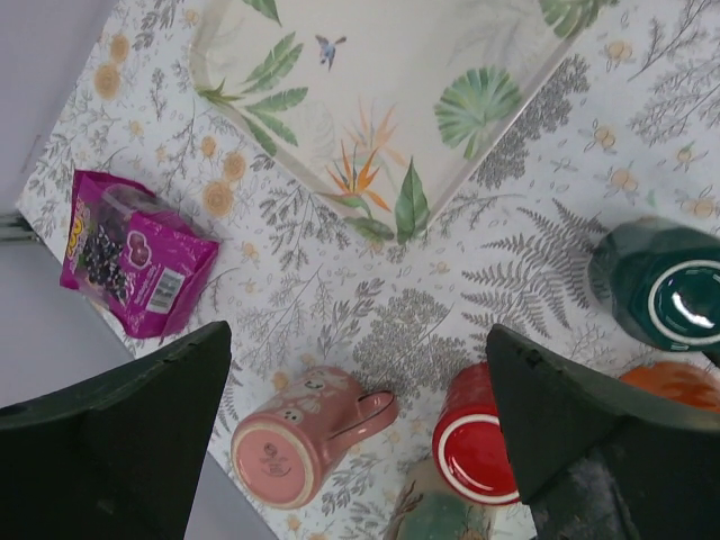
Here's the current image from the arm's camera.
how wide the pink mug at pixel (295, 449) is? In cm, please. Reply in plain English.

Approximately 7.8 centimeters.

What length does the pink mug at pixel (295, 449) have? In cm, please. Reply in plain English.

13.8 centimeters.

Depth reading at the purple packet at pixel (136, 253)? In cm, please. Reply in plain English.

Roughly 44.2 centimeters.

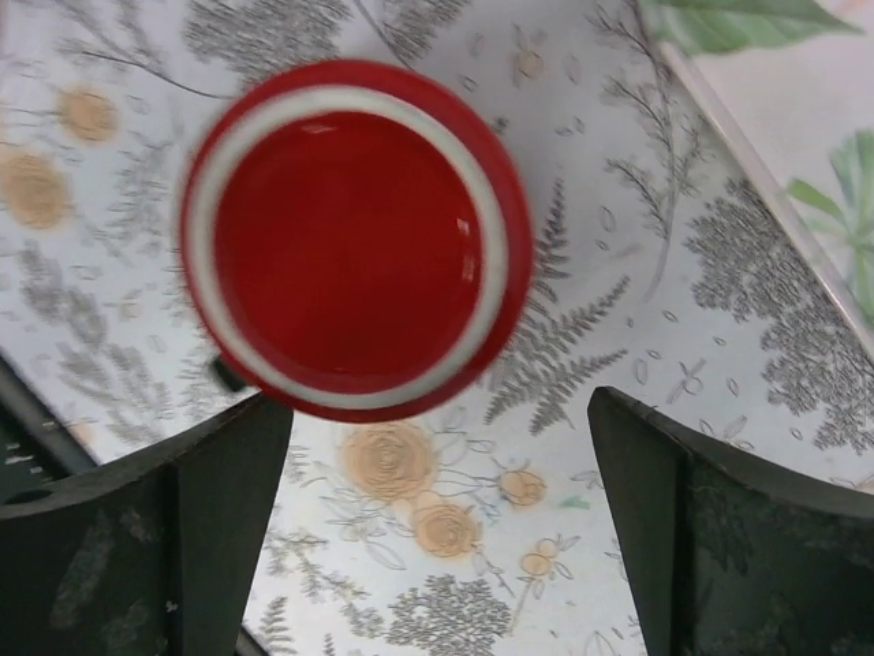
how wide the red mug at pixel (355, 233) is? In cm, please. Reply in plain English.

Approximately 7.6 centimeters.

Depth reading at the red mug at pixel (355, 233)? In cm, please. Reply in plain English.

Roughly 11.8 centimeters.

